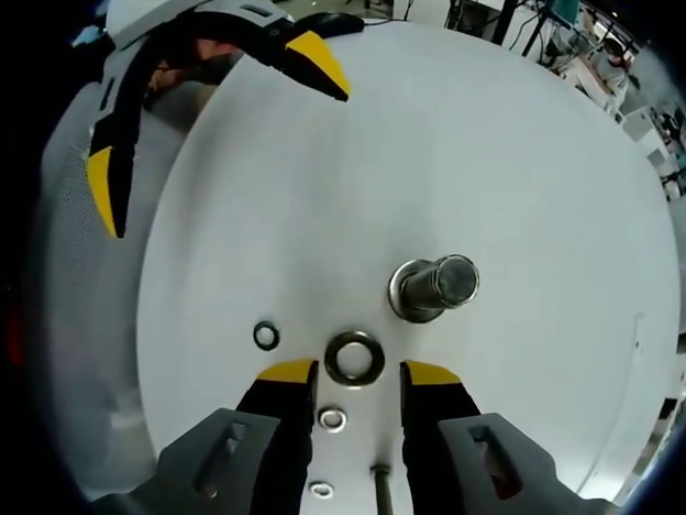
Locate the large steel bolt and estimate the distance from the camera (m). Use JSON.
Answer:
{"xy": [435, 286], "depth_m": 0.073}

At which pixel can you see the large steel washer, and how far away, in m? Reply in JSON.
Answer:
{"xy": [353, 358], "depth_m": 0.130}

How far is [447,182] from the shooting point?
149 millimetres

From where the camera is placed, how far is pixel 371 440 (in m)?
0.116

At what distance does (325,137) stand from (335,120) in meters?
0.020

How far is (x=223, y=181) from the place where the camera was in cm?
16.6

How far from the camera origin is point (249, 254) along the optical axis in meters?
0.149

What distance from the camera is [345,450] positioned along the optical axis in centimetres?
11.5

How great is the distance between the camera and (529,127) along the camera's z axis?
15.8 centimetres

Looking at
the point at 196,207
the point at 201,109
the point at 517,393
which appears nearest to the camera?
the point at 517,393

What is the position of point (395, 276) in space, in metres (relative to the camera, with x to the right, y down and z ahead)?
(0.030, 0.011, 0.130)

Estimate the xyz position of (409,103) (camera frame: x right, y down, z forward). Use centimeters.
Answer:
(5.8, -13.6, 16.9)

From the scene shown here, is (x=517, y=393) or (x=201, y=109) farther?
(x=201, y=109)

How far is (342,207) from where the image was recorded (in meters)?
0.151

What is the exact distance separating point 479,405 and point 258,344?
15.4cm

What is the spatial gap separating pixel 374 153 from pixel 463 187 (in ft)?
0.228

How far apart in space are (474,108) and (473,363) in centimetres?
22.1

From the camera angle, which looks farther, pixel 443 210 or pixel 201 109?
pixel 201 109

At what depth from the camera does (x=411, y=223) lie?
0.474 feet
